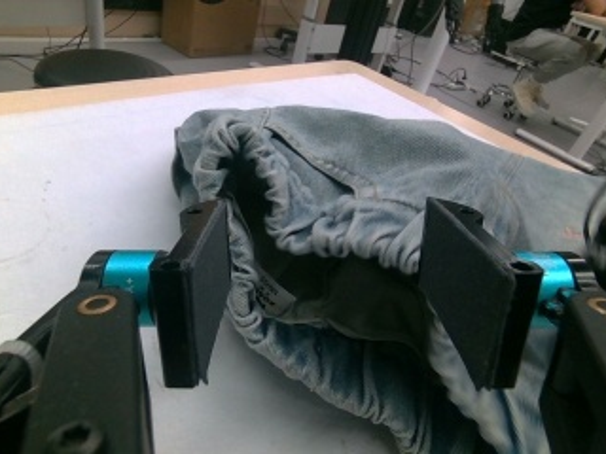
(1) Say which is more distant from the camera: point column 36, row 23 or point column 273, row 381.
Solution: point column 36, row 23
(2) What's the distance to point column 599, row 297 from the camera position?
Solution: 70 millimetres
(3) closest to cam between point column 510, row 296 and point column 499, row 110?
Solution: point column 510, row 296
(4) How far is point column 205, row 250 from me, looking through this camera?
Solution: 85 millimetres
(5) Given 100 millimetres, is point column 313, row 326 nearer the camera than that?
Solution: no
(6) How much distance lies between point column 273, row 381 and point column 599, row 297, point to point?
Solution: 135 millimetres
